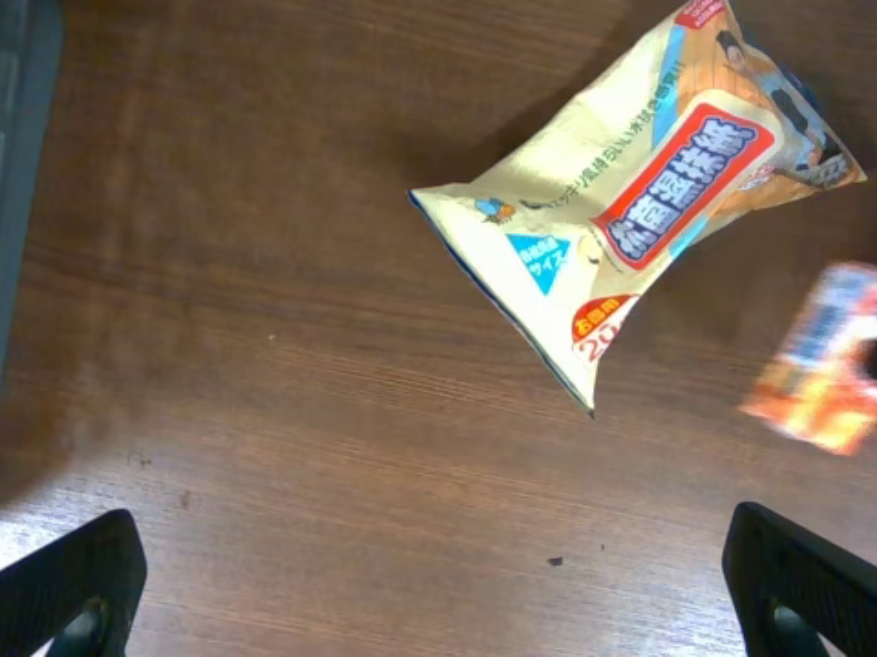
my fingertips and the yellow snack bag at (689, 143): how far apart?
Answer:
25.4 centimeters
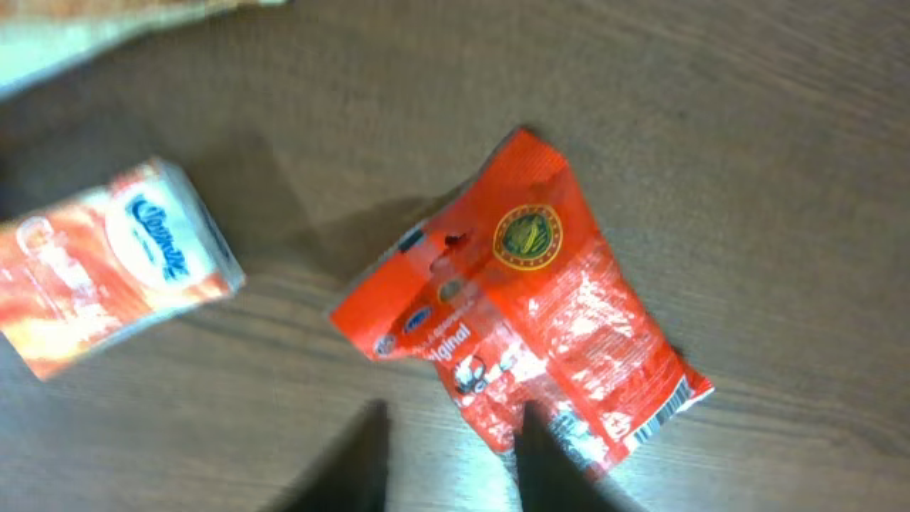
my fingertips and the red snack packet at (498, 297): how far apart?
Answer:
8.5 centimeters
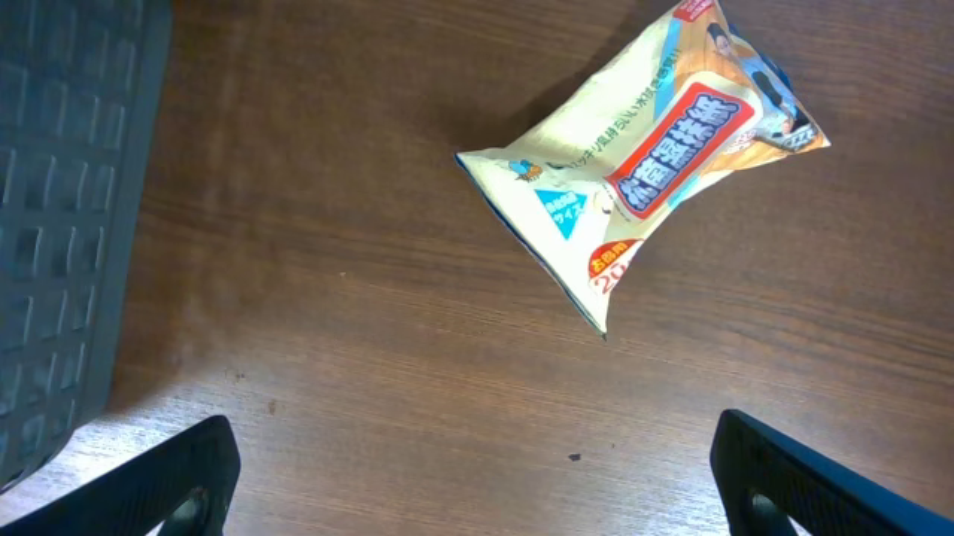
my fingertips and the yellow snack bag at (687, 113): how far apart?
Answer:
25.4 centimeters
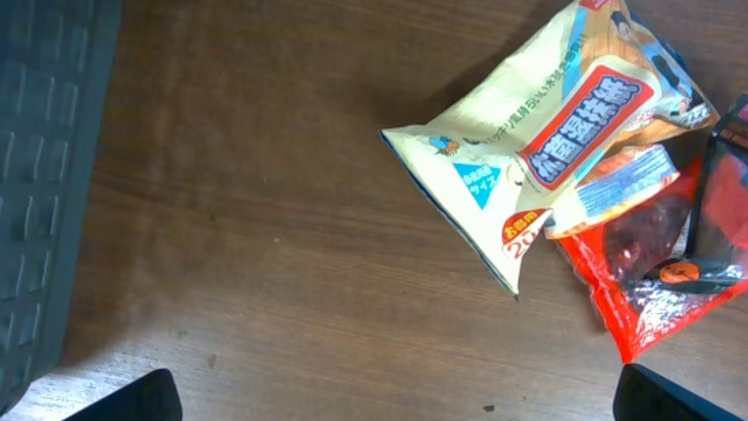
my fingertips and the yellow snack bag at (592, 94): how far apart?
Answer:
25.3 centimeters
